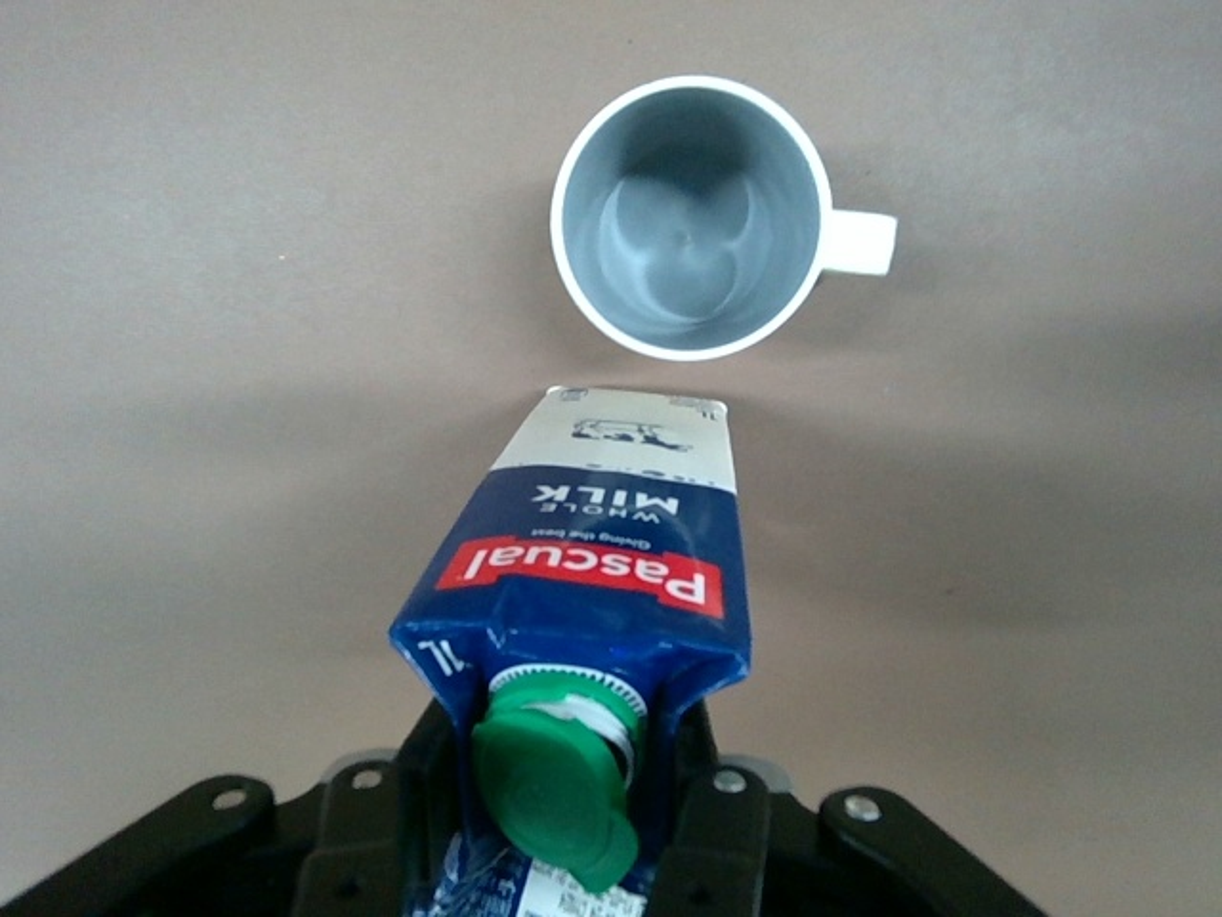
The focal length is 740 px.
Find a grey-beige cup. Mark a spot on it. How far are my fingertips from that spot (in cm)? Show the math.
Where the fingertips would meet: pixel (570, 746), depth ≈ 16.4 cm
Grey-beige cup: pixel (688, 213), depth ≈ 30.9 cm
Ahead = object depth - fingertip depth = 30.9 - 16.4 = 14.5 cm
Right of the fingertips ≈ 4.0 cm
Down from the fingertips ≈ -16.8 cm
Distance = sqrt(ahead^2 + right^2 + down^2) = sqrt(14.5^2 + 4.0^2 + (-16.8)^2) = 22.5 cm
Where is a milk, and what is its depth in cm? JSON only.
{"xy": [594, 553], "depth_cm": 15.6}
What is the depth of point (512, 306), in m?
0.323
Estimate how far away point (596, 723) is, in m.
0.126
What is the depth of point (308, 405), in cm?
34.3
